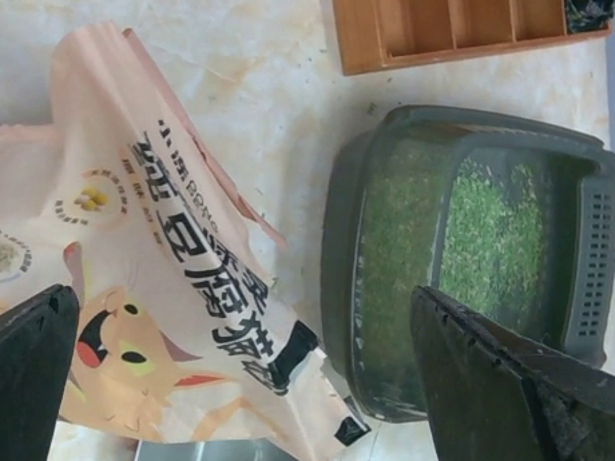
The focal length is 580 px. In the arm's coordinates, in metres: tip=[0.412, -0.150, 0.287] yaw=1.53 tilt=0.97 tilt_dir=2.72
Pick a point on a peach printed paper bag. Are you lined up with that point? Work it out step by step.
Peach printed paper bag: at (92, 203)
Spot straight below the gripper: (87, 264)
Gap right in the image ≈ -0.002 m
Gap up in the image ≈ 0.031 m
Image right, in the arm's axes = (cos(yaw), sin(yaw)) = (cos(1.53), sin(1.53)) = (0.041, 0.999)
Image up, in the arm's axes = (-sin(yaw), cos(yaw)) = (-0.999, 0.041)
Move = gap right * image right + gap up * image up = -0.002 * (0.041, 0.999) + 0.031 * (-0.999, 0.041) = (-0.031, -0.001) m
Target = tip + move = (0.412, -0.150) + (-0.031, -0.001) = (0.381, -0.151) m
Length of the move = sqrt((-0.031)^2 + (-0.001)^2) = 0.031 m
Lined up (within 0.02 m)? 0.031 >= 0.02, so no
